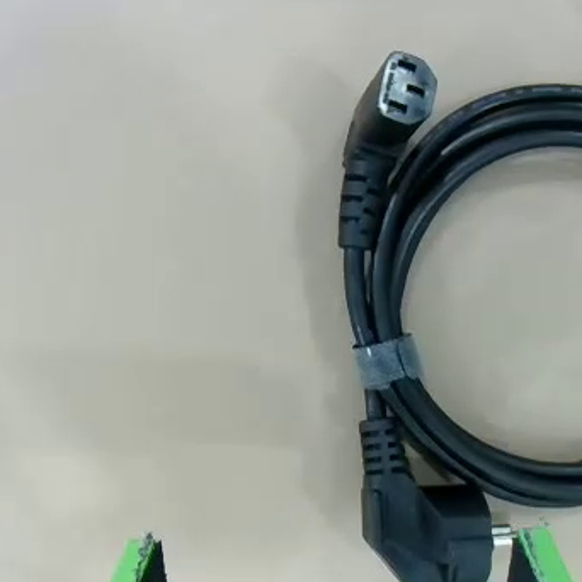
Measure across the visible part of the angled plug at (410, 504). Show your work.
Real size ~ 4.0 cm
Edge pixels: (361, 506), (485, 503)
Size in the image = sqrt((485 - 361)**2 + (506 - 503)**2) = 124 px
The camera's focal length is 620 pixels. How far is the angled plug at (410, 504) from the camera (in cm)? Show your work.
Depth = focal length * real size / size in the image = 620 * 4.0 / 124 = 20.0 cm
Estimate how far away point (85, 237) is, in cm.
20.1
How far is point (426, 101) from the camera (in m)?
0.158
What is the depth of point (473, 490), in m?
0.199
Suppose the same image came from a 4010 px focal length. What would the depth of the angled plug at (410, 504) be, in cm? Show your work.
Depth = focal length * real size / size in the image = 4010 * 4.0 / 124 = 129.4 cm
